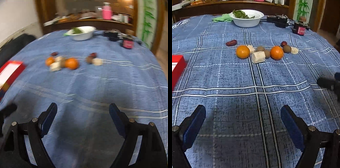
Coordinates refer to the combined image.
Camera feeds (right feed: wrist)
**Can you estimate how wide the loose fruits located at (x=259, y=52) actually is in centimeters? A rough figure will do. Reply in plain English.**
Best guess: 3cm.

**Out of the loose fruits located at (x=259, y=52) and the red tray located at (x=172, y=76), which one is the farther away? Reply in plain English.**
It would be the loose fruits.

